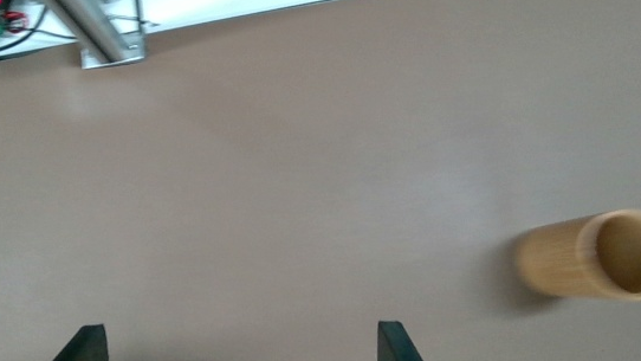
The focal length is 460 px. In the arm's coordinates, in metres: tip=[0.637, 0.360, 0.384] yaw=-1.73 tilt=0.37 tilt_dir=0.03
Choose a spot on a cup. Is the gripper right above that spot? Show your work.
Cup: at (571, 271)
Where the gripper would land: (287, 296)
Offset right in the image ≈ 0.276 m
Offset up in the image ≈ 0.020 m
Image right, in the arm's axes = (cos(yaw), sin(yaw)) = (cos(-1.73), sin(-1.73)) = (-0.159, -0.987)
Image up, in the arm's axes = (-sin(yaw), cos(yaw)) = (0.987, -0.159)
Move = offset right · image right + offset up · image up = 0.276 · (-0.159, -0.987) + 0.020 · (0.987, -0.159) = (-0.024, -0.276) m
Goal = tip + move = (0.637, 0.360) + (-0.024, -0.276) = (0.613, 0.084) m
Distance to move = √((-0.024)² + (-0.276)²) = 0.277 m
Lined up (within 0.02 m)? 0.277 ≥ 0.02, so no
